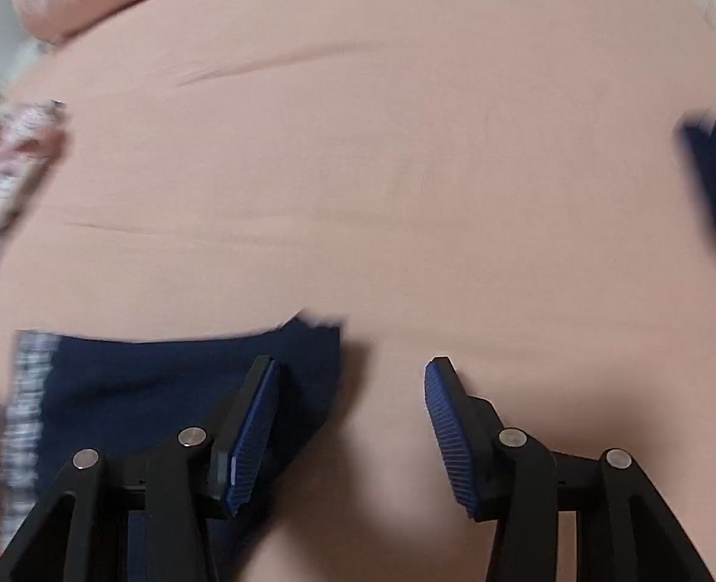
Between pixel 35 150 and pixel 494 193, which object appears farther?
pixel 35 150

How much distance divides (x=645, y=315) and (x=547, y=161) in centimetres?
8.5

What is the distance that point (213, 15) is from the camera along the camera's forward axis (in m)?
0.33

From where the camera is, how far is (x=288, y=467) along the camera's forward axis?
0.440ft

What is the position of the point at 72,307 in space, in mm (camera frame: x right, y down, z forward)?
(-189, 13, 199)

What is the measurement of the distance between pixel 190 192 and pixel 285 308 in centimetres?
10.7

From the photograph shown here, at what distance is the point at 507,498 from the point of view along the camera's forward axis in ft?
0.21

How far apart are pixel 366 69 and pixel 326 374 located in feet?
0.62

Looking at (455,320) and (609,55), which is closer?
(455,320)

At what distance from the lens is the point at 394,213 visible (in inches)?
6.55

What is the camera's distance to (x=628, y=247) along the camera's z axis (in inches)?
5.26

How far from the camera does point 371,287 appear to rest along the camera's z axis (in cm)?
15.5

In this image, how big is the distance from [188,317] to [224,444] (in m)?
0.11

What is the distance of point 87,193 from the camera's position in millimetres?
243

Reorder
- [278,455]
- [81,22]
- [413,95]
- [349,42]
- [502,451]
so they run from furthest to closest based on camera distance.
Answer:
[81,22] > [349,42] > [413,95] > [278,455] > [502,451]

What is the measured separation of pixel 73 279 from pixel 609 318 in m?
0.31

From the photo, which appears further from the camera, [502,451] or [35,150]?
[35,150]

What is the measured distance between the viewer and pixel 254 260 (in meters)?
0.17

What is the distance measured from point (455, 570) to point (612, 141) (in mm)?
209

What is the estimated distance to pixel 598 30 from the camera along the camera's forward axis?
190 millimetres

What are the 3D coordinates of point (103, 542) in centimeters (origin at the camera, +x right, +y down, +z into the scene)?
(-5.0, 5.1, 4.9)

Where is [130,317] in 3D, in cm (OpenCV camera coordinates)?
(-12.5, 1.6, 18.1)

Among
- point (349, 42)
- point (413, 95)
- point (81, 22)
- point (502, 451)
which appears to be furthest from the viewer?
point (81, 22)
